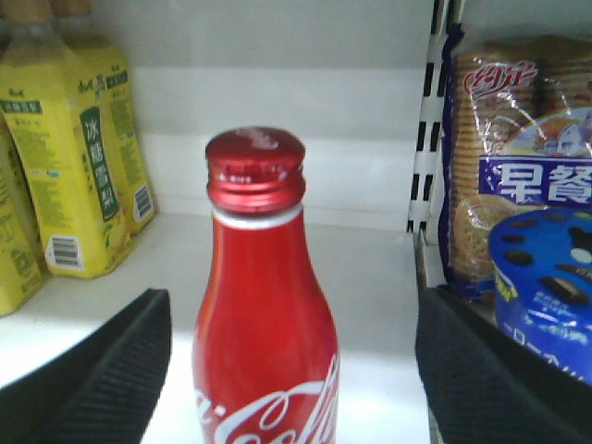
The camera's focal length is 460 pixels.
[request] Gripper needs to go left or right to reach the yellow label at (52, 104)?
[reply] Left
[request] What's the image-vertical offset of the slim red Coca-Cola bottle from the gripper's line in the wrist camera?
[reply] Down by 0.7 inches
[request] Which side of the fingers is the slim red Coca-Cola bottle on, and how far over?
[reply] Left by 0.3 inches
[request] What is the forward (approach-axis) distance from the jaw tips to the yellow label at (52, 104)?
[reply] 9.0 inches
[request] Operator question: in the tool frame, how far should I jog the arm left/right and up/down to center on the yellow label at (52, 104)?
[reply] Left by 6.6 inches / up by 0.9 inches
